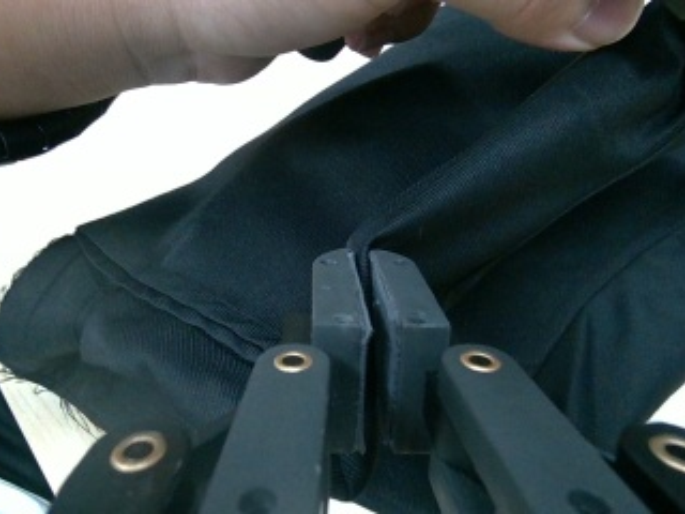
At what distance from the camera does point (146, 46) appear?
I'd estimate 10.0 centimeters.
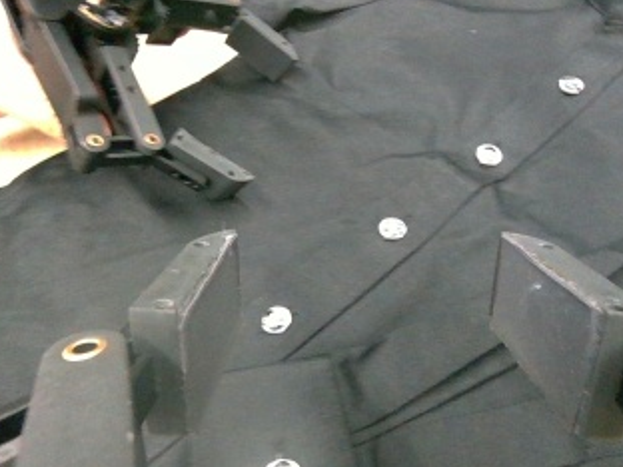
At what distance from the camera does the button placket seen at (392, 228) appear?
I'd estimate 19.1 centimeters.
